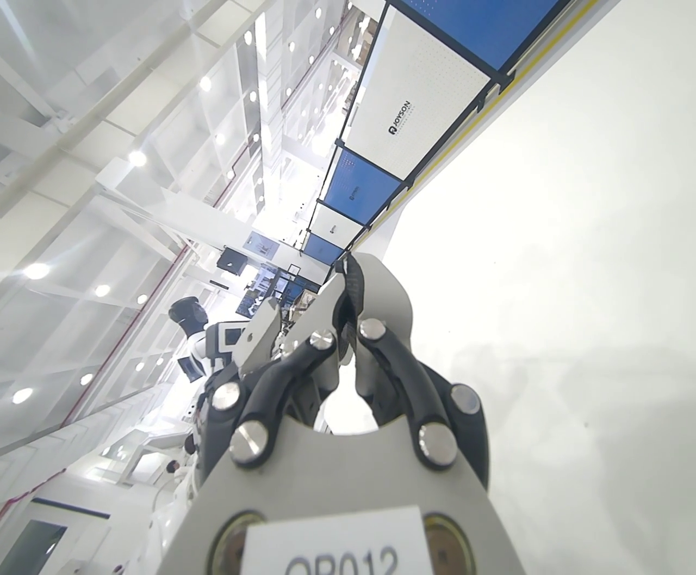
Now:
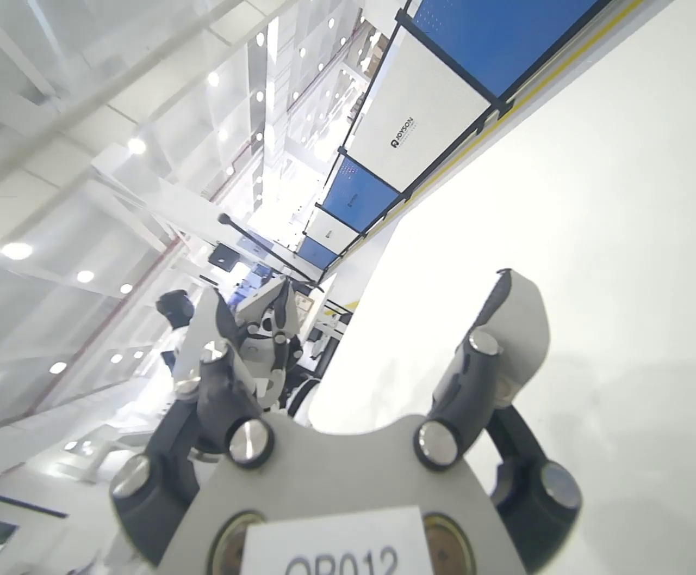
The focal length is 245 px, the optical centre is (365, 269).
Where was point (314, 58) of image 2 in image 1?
[303, 51]
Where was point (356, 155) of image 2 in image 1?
[354, 146]
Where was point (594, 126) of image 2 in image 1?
[615, 79]
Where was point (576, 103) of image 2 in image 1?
[591, 57]
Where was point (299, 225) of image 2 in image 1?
[303, 223]
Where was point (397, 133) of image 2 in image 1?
[395, 119]
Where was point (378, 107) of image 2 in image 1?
[372, 95]
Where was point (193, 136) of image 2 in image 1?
[191, 143]
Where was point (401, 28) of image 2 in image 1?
[390, 8]
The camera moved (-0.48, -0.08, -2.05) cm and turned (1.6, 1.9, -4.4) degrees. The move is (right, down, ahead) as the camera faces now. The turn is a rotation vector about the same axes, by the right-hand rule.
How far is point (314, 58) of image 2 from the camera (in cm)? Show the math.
Match in image 1: (303, 51)
Lens distortion: small
Corrected for the turn = (303, 51) rotated by (-1.6, -1.9, 4.4) degrees = (312, 57)
Shift in x = 312 - 314 = -2 px, too small to triangulate
Depth ≈ 516.7 cm
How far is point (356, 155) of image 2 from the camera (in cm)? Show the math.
Match in image 1: (354, 146)
Lens distortion: small
Corrected for the turn = (354, 146) rotated by (-1.6, -1.9, 4.4) degrees = (355, 153)
Shift in y = 153 - 155 = -2 px, too small to triangulate
Depth ≈ 235.6 cm
